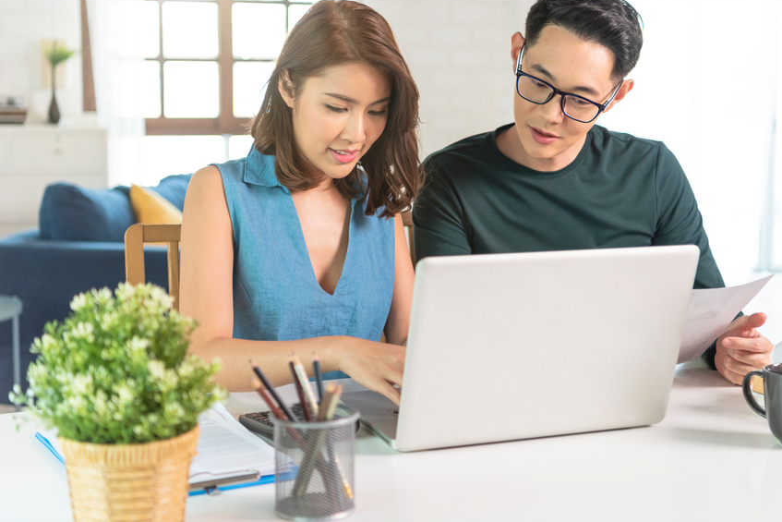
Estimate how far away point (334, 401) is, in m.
0.717
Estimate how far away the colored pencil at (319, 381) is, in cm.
78.4
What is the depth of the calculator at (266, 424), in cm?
100.4
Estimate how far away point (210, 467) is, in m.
0.902
